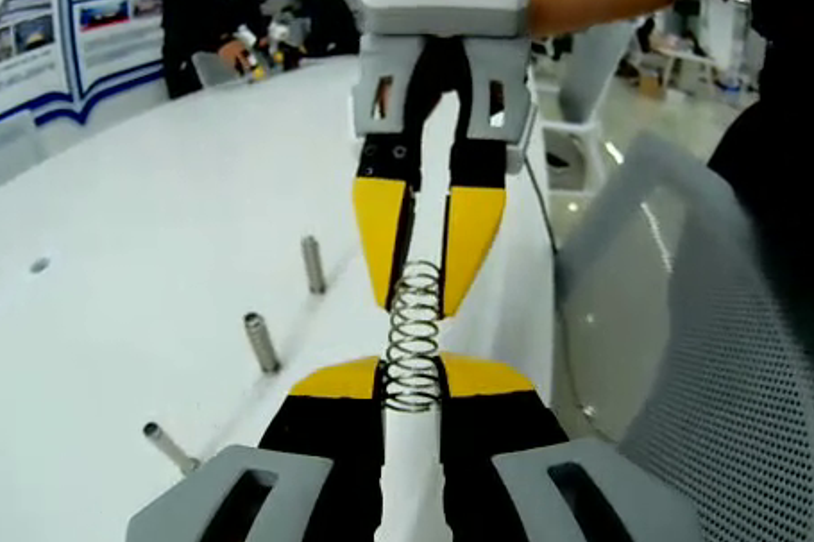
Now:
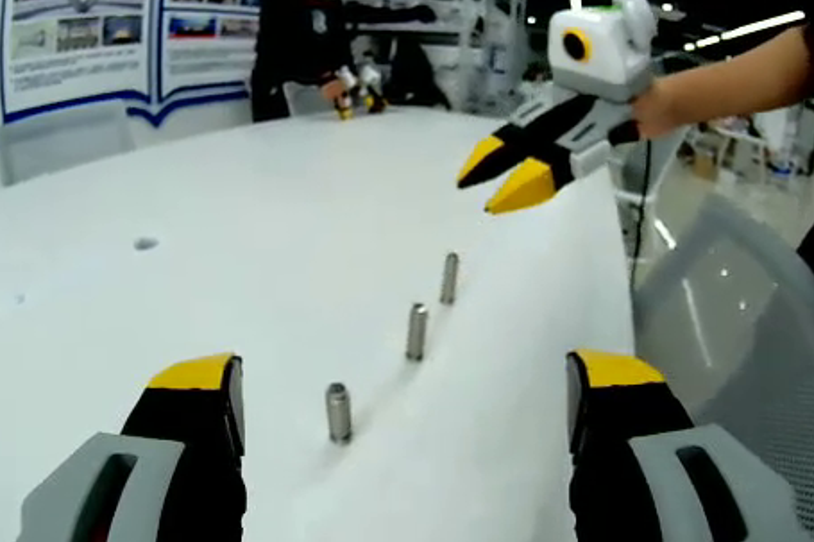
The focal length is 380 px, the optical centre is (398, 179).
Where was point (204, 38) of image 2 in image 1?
[118, 23]
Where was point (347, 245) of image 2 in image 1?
[224, 233]
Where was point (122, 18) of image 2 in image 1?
[33, 22]
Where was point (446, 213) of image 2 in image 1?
[340, 176]
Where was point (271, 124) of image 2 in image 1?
[181, 101]
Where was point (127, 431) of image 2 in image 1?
on the gripper
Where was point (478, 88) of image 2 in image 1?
hidden
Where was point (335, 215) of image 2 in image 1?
[219, 197]
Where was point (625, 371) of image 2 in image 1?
on the gripper
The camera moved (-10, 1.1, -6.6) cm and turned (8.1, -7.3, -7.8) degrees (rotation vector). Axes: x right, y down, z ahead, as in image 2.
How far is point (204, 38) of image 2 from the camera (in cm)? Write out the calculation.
Match in image 1: (118, 23)
Lens distortion: too large to triangulate
Depth ~ 216.2 cm
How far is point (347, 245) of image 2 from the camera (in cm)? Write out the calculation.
Match in image 1: (224, 233)
Lens distortion: too large to triangulate
Depth ~ 50.6 cm
